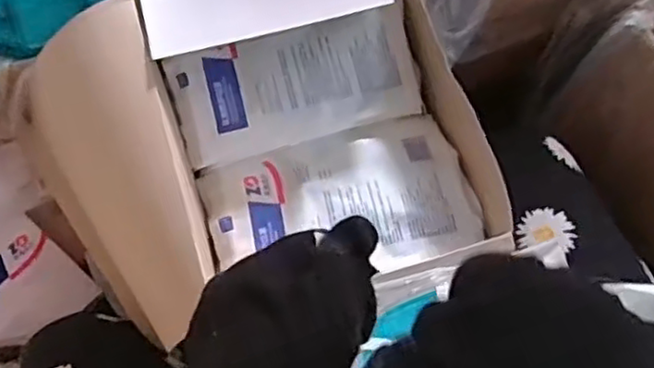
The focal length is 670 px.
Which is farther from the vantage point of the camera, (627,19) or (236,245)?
(627,19)

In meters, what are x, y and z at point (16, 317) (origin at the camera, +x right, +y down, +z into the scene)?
(-0.457, 0.196, 0.989)

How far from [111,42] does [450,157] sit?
0.261 m

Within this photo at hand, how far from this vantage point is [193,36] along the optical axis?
51.1cm

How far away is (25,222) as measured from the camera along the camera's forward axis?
1.002 m

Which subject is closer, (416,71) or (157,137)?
(157,137)

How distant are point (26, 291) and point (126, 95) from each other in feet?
2.124

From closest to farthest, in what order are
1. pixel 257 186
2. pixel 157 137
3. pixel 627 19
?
1. pixel 157 137
2. pixel 257 186
3. pixel 627 19

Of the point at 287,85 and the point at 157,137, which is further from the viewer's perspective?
the point at 287,85

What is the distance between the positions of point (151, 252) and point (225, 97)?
128 mm

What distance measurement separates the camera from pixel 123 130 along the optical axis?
1.536 feet

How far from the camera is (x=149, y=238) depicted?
0.454 metres

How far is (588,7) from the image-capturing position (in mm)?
603

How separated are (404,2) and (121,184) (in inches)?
9.90

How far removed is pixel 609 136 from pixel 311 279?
0.411 metres

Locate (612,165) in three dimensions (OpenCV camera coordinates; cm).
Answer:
(25.3, -1.6, 59.6)

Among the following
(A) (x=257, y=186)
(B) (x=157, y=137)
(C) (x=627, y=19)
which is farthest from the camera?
(C) (x=627, y=19)

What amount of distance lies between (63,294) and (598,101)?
792mm

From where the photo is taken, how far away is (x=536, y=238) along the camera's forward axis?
0.522 metres

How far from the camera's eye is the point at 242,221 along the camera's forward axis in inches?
18.95

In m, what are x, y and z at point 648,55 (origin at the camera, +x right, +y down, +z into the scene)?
(0.264, -0.106, 0.551)

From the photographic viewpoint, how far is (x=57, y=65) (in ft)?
1.700

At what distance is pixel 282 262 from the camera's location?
28.8 cm
